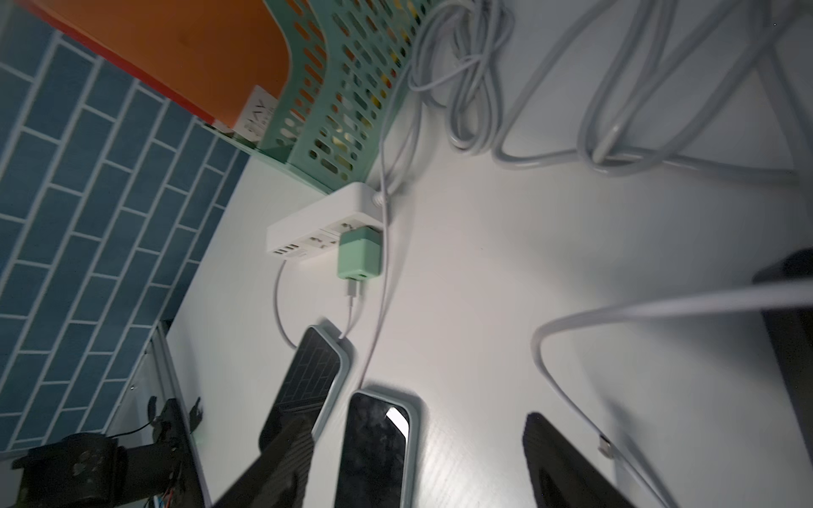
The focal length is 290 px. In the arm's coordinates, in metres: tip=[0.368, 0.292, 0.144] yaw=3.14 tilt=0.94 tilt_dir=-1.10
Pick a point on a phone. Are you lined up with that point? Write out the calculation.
Phone: pixel (379, 447)
Where the gripper would land if lowered vertically: (506, 397)
Gap right in the picture ≈ -0.100 m
Gap up in the picture ≈ -0.037 m
Picture right, in the arm's axes = (cos(yaw), sin(yaw)) = (cos(3.14), sin(3.14)) = (-1.000, 0.002)
Picture up, in the arm's axes = (-sin(yaw), cos(yaw)) = (-0.002, -1.000)
Move = gap right * picture right + gap up * picture up = -0.100 * (-1.000, 0.002) + (-0.037) * (-0.002, -1.000) = (0.100, 0.037) m
Goal = tip + move = (0.368, 0.292) + (0.100, 0.037) = (0.468, 0.329) m
Length of the move = sqrt(0.100^2 + 0.037^2) = 0.107 m
Lined up (within 0.02 m)? 0.107 >= 0.02, so no
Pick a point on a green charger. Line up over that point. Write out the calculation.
Green charger: pixel (360, 242)
Where the gripper would land if lowered vertically: (506, 397)
Gap right in the picture ≈ -0.119 m
Gap up in the picture ≈ 0.124 m
Picture right, in the arm's axes = (cos(yaw), sin(yaw)) = (cos(3.14), sin(3.14)) = (-1.000, 0.002)
Picture up, in the arm's axes = (-sin(yaw), cos(yaw)) = (-0.002, -1.000)
Move = gap right * picture right + gap up * picture up = -0.119 * (-1.000, 0.002) + 0.124 * (-0.002, -1.000) = (0.119, -0.124) m
Goal = tip + move = (0.368, 0.292) + (0.119, -0.124) = (0.487, 0.168) m
Length of the move = sqrt(0.119^2 + (-0.124)^2) = 0.172 m
Lined up before the move (within 0.02 m)? 0.172 >= 0.02, so no
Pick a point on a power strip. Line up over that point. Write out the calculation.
Power strip: pixel (306, 233)
Where the gripper would land if lowered vertically: (506, 397)
Gap right in the picture ≈ -0.180 m
Gap up in the picture ≈ 0.140 m
Picture right, in the arm's axes = (cos(yaw), sin(yaw)) = (cos(3.14), sin(3.14)) = (-1.000, 0.002)
Picture up, in the arm's axes = (-sin(yaw), cos(yaw)) = (-0.002, -1.000)
Move = gap right * picture right + gap up * picture up = -0.180 * (-1.000, 0.002) + 0.140 * (-0.002, -1.000) = (0.180, -0.140) m
Goal = tip + move = (0.368, 0.292) + (0.180, -0.140) = (0.548, 0.152) m
Length of the move = sqrt(0.180^2 + (-0.140)^2) = 0.228 m
Lined up before the move (within 0.02 m)? 0.228 >= 0.02, so no
